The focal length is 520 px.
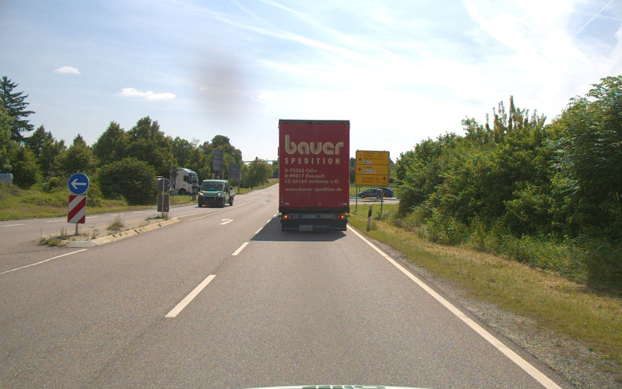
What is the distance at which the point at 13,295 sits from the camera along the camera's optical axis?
737 centimetres

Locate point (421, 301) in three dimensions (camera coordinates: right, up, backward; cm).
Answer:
(148, -146, -731)

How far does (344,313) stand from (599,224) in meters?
7.35

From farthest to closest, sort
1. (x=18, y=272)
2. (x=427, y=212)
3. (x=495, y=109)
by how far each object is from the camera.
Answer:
(x=495, y=109) > (x=427, y=212) > (x=18, y=272)

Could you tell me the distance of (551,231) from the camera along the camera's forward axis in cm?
1285

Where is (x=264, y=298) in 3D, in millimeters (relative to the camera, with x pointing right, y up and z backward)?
(-727, -1438, -7403)

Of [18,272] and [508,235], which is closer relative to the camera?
[18,272]

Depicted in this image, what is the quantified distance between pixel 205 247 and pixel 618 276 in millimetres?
9453

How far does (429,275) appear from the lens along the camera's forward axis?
32.2 feet

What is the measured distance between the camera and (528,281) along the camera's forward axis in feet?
30.6

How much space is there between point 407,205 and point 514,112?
7903mm

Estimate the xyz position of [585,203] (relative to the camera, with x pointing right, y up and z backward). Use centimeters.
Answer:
(559, -25, -1085)

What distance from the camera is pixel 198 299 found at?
24.1 ft

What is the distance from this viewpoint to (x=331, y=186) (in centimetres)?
1856

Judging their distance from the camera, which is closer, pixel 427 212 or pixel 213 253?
pixel 213 253

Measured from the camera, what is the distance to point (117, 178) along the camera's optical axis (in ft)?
166

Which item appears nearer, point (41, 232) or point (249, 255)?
point (249, 255)

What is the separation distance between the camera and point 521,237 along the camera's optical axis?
42.9 feet

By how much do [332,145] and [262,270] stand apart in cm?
905

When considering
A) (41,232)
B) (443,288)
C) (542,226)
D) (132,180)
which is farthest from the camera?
(132,180)

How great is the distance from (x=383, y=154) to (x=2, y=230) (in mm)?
26530

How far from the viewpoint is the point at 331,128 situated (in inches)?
726

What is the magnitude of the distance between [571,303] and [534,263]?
4.69m
